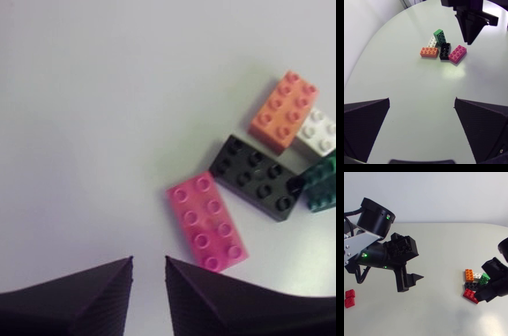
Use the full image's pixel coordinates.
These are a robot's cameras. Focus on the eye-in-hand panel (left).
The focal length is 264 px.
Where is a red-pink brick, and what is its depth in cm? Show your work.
Pixel: (206, 222)
Edge pixels: (186, 181), (226, 268)
Span in the image = sqrt((226 - 186)**2 + (268 - 181)**2) = 96 px
True span ~ 6.2 cm
Depth = focal length * true span / span in the image = 264 * 6.2 / 96 = 17.1 cm
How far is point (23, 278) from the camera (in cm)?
19.9
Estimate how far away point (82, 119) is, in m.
0.215
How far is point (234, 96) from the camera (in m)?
0.196
